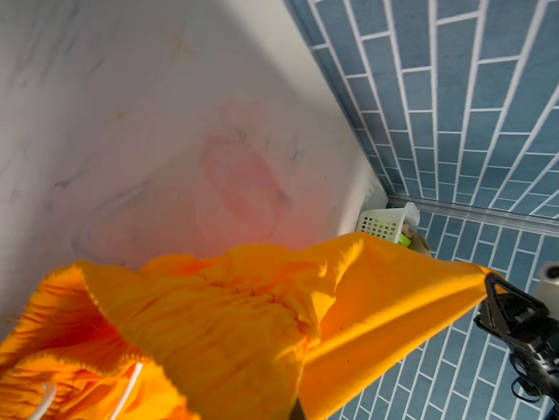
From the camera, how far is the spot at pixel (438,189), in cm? 69.1 centimeters
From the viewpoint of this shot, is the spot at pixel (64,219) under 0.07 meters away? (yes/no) No
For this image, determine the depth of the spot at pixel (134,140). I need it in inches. 7.1 inches
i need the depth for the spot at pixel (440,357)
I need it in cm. 71.0 centimeters
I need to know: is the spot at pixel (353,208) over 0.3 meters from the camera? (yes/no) Yes
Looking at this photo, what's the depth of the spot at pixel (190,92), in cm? 21.1 centimeters
